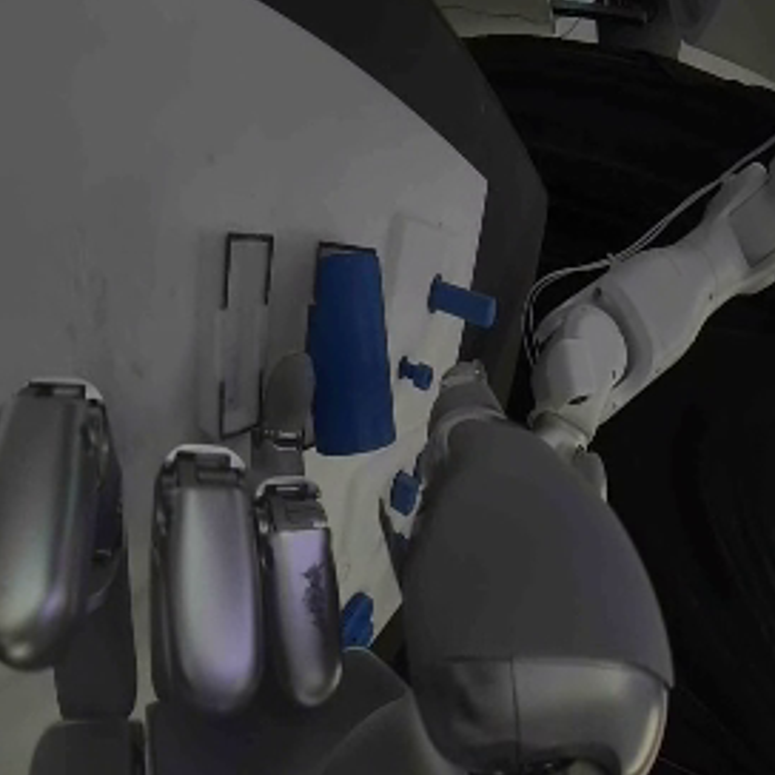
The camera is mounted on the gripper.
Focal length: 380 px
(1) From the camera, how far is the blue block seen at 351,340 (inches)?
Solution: 5.6
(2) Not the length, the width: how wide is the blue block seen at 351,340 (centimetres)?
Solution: 3.0
